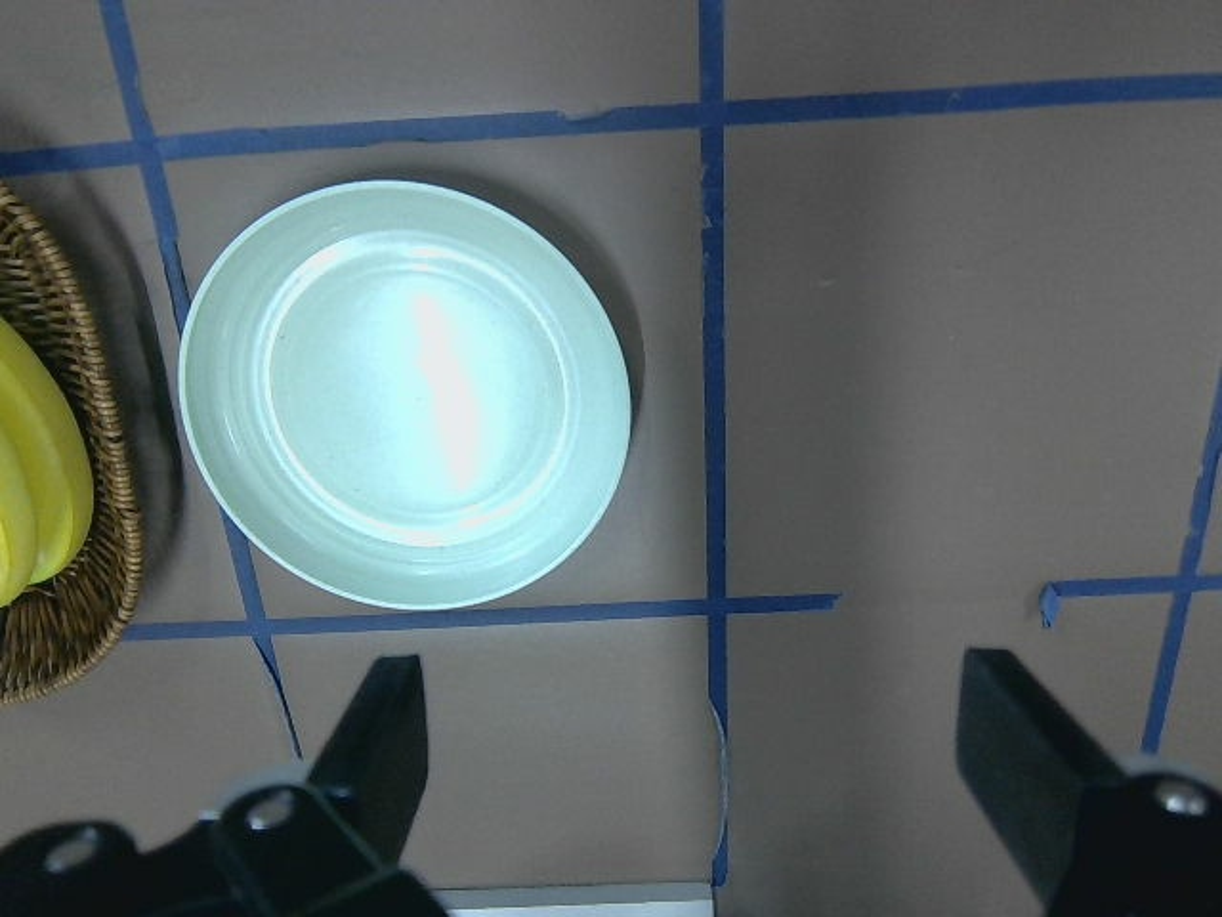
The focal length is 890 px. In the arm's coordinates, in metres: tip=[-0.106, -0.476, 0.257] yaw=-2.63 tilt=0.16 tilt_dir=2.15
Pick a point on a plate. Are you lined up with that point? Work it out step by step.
Plate: at (405, 381)
Where the gripper would land: (656, 333)
Offset right in the image ≈ -0.114 m
Offset up in the image ≈ -0.019 m
Image right, in the arm's axes = (cos(yaw), sin(yaw)) = (cos(-2.63), sin(-2.63)) = (-0.872, -0.490)
Image up, in the arm's axes = (-sin(yaw), cos(yaw)) = (0.490, -0.872)
Move = offset right × image right + offset up × image up = -0.114 × (-0.872, -0.490) + (-0.019) × (0.490, -0.872) = (0.090, 0.072) m
New position = tip + move = (-0.106, -0.476) + (0.090, 0.072) = (-0.016, -0.404) m
Distance to move = √(0.090² + 0.072²) = 0.115 m
Lined up (within 0.02 m)? 0.115 ≥ 0.02, so no
